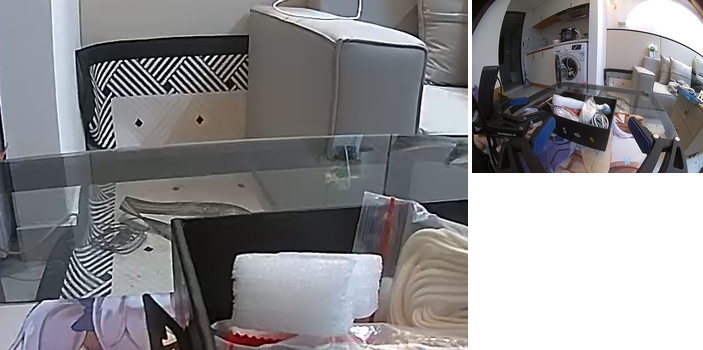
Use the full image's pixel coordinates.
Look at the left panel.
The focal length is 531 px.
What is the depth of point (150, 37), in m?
1.513
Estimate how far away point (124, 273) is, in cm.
35.1
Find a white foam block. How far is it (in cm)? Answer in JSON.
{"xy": [297, 292], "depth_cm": 15.5}
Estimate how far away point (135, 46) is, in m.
1.492
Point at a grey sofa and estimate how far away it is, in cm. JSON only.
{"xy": [340, 60], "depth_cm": 86.7}
